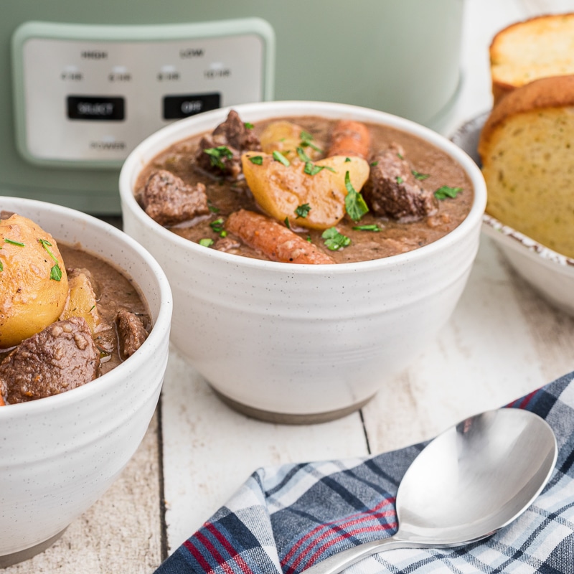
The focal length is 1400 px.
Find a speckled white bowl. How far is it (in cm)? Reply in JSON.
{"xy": [303, 306], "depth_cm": 55.0}
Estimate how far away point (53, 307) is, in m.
0.519
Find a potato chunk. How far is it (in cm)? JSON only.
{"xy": [7, 285], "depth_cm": 50.8}
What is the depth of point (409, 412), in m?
0.626
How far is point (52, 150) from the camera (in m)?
0.696
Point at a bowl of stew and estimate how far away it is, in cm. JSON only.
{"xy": [303, 249], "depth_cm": 55.5}
